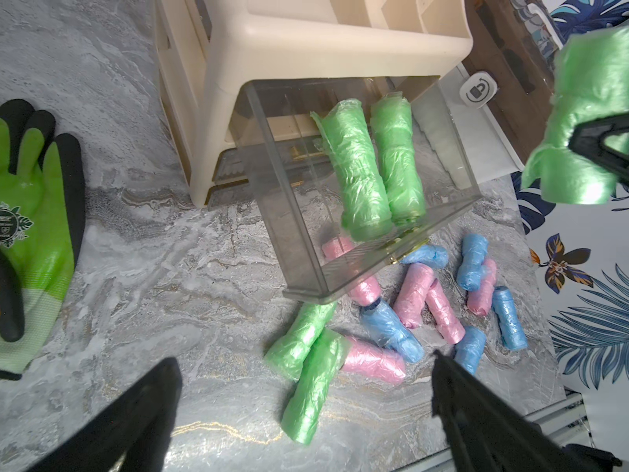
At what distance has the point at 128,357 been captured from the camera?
273 millimetres

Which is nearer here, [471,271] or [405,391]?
[405,391]

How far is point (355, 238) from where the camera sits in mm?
225

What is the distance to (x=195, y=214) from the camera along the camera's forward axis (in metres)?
0.327

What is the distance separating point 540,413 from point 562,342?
21.9 centimetres

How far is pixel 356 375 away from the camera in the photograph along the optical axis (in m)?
0.388

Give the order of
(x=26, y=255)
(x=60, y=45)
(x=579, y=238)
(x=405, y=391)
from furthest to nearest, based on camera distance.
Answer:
(x=579, y=238) → (x=405, y=391) → (x=60, y=45) → (x=26, y=255)

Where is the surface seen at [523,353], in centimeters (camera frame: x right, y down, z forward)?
(43.9, 23.0, 57.7)

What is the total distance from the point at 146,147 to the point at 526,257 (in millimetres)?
826

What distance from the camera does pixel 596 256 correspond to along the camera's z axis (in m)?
0.632

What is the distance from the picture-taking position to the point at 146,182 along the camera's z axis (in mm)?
308

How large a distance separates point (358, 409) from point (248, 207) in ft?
0.999

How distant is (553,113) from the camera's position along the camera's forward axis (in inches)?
7.60

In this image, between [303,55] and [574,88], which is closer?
[303,55]

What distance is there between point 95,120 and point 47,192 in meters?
0.098

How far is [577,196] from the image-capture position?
0.191 m

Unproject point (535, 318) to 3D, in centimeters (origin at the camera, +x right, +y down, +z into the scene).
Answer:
(50.7, 17.5, 62.8)

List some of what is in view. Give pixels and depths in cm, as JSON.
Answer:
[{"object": "open drawer", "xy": [272, 172], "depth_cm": 15.2}]
